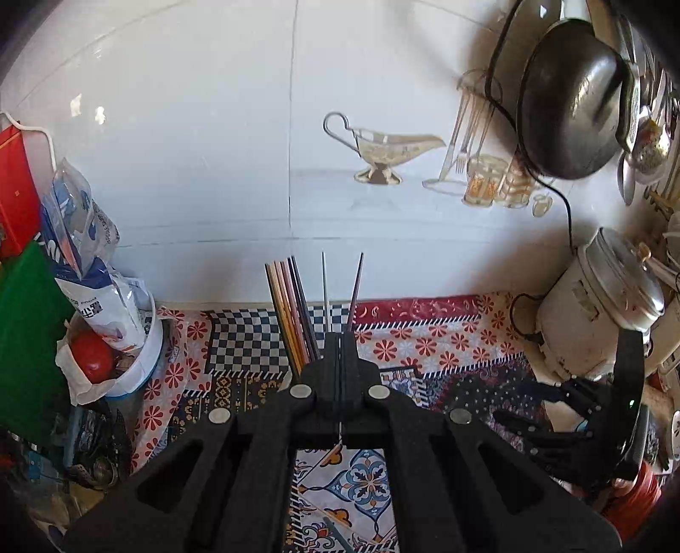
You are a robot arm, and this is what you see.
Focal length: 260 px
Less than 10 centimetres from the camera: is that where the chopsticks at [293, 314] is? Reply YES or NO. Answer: NO.
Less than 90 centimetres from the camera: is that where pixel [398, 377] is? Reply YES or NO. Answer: YES.
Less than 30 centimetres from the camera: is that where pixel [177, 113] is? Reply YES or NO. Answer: YES.
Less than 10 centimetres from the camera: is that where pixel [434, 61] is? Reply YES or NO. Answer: NO.
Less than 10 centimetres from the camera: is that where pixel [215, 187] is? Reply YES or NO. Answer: NO.
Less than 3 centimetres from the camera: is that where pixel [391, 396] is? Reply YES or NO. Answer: NO.
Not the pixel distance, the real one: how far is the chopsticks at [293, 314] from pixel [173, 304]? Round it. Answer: Approx. 26 centimetres.
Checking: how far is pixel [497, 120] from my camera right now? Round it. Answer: Approx. 22 centimetres.
